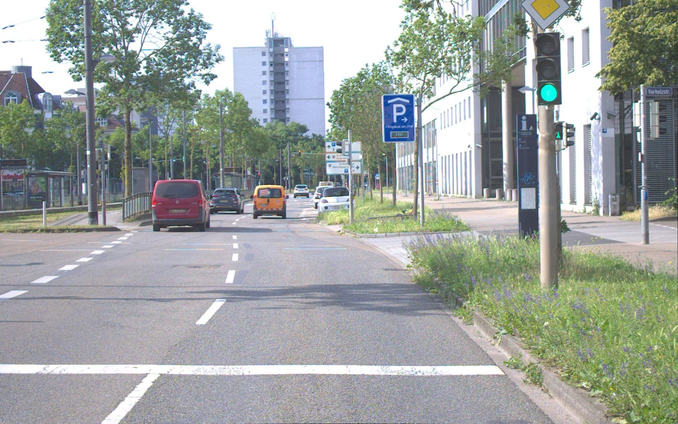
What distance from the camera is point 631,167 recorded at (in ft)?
137

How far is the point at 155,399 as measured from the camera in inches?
346

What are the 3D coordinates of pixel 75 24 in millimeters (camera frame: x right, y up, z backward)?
(-11334, 7893, -52422)

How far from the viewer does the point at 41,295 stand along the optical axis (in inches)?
673

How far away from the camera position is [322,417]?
8095 millimetres

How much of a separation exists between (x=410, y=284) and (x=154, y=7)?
132ft

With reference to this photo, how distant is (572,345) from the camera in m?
9.56

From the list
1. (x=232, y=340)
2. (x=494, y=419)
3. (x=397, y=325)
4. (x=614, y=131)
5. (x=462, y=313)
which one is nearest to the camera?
(x=494, y=419)

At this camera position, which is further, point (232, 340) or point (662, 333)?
point (232, 340)

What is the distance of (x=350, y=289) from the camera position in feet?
59.2

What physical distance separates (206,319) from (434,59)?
28.0 metres

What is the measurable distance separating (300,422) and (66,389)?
2257 millimetres

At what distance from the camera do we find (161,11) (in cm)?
5221

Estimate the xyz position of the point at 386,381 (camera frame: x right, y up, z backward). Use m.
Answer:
(0.40, -1.38, -9.68)

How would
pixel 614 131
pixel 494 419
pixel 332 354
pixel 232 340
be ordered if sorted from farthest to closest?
pixel 614 131 > pixel 232 340 > pixel 332 354 > pixel 494 419

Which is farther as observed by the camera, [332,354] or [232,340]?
[232,340]

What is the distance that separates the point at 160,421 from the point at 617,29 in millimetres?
35613

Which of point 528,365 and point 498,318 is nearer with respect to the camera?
point 528,365

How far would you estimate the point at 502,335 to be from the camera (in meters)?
11.9

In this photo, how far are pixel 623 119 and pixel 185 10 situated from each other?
869 inches

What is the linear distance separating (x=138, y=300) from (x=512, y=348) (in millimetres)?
6894

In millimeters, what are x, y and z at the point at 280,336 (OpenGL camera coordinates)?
(-585, -1343, -12703)

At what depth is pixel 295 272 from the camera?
2180 cm
